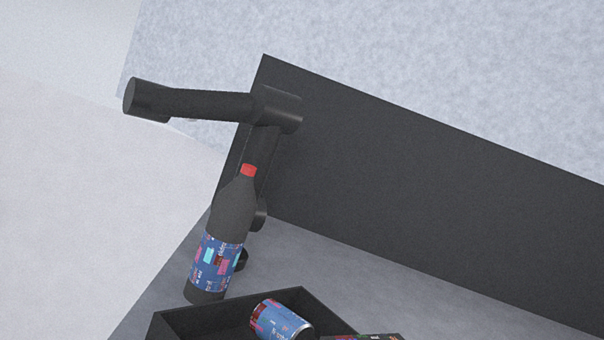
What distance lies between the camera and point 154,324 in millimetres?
762

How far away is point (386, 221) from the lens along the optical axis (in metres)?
1.637

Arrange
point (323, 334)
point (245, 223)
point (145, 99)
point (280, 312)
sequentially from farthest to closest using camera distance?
1. point (145, 99)
2. point (323, 334)
3. point (245, 223)
4. point (280, 312)

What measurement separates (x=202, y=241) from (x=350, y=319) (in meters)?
0.444

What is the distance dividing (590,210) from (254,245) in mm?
1181

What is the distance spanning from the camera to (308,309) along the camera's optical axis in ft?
3.370

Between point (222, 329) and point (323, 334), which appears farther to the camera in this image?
point (323, 334)

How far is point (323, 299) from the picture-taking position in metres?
1.192

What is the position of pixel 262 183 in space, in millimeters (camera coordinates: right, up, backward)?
(-97, -32, -1130)

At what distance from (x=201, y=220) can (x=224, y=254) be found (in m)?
0.471

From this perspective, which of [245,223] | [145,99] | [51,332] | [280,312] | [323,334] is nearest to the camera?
[280,312]

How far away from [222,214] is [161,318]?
235mm

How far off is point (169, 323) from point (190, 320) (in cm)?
4.4

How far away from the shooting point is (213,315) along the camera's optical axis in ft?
2.844

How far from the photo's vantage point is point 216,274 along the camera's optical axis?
0.945 m

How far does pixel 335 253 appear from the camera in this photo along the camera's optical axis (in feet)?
5.025

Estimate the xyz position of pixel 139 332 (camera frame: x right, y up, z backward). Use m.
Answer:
(-0.290, -0.290, -0.820)

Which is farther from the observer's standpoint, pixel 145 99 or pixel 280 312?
pixel 145 99

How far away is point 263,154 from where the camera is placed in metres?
1.098

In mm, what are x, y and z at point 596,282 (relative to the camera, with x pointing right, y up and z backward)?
(1071, -407, -1665)

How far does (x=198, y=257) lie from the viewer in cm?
95.3

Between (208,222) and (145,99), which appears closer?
(208,222)

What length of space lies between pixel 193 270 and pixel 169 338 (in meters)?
0.238
